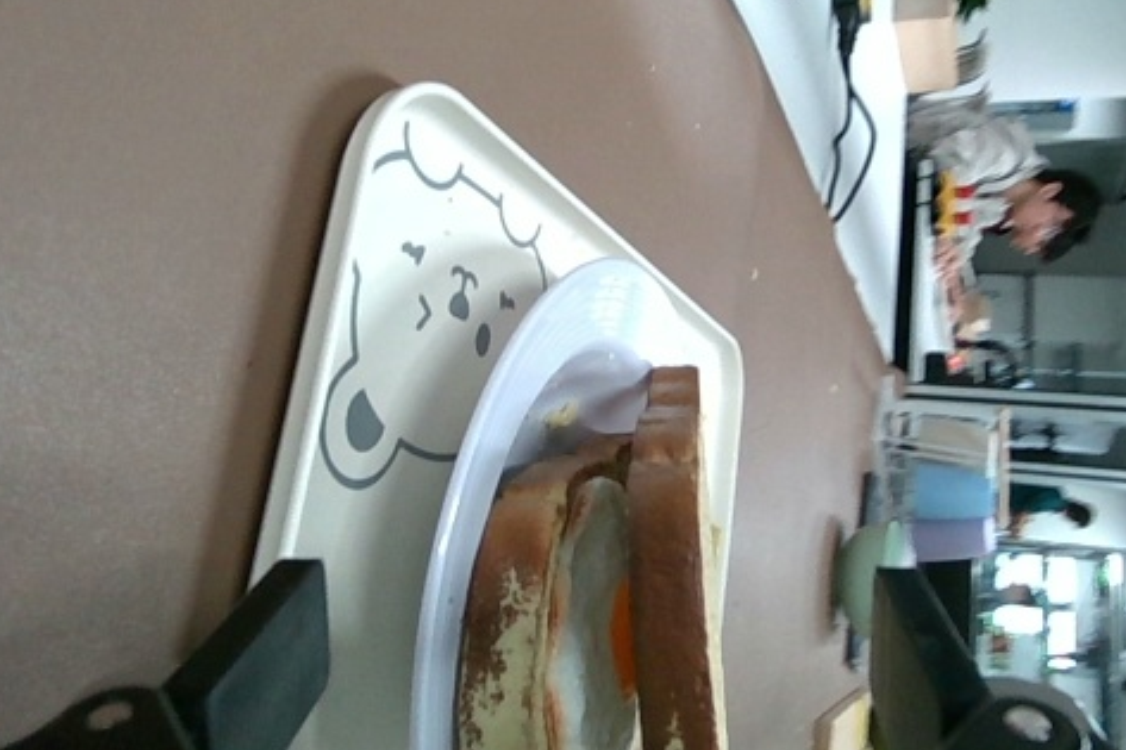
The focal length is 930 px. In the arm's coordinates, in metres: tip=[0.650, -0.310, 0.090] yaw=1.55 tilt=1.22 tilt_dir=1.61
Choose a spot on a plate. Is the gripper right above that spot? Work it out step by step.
Plate: at (482, 484)
Going straight down, the gripper lands at: (193, 556)
Gap right in the image ≈ 0.059 m
Gap up in the image ≈ 0.003 m
Image right, in the arm's axes = (cos(yaw), sin(yaw)) = (cos(1.55), sin(1.55)) = (0.021, 1.000)
Image up, in the arm's axes = (-sin(yaw), cos(yaw)) = (-1.000, 0.021)
Move = gap right · image right + gap up · image up = 0.059 · (0.021, 1.000) + 0.003 · (-1.000, 0.021) = (-0.002, 0.059) m
New position = tip + move = (0.650, -0.310) + (-0.002, 0.059) = (0.648, -0.251) m
Length of the move = √((-0.002)² + 0.059²) = 0.059 m
Lined up (within 0.02 m)? 0.059 ≥ 0.02, so no
